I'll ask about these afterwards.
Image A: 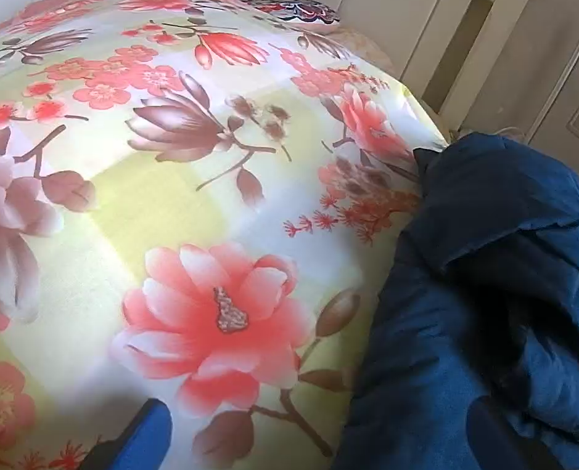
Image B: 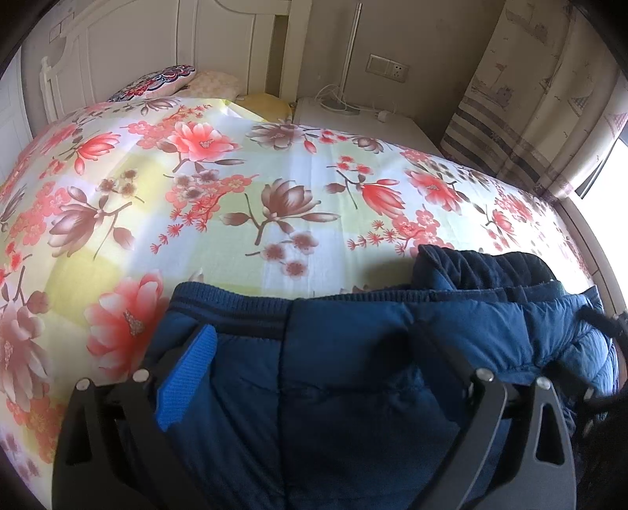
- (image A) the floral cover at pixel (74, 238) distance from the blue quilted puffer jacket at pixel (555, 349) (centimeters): 19.2
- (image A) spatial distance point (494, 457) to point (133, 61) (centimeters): 24.7
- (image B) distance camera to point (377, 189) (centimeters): 24.4
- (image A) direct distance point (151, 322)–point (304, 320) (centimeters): 6.3
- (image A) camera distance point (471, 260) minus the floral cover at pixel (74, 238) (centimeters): 2.6
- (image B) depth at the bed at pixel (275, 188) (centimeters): 21.9
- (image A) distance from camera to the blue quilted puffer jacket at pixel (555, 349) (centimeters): 11.9
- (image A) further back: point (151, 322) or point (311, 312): point (311, 312)
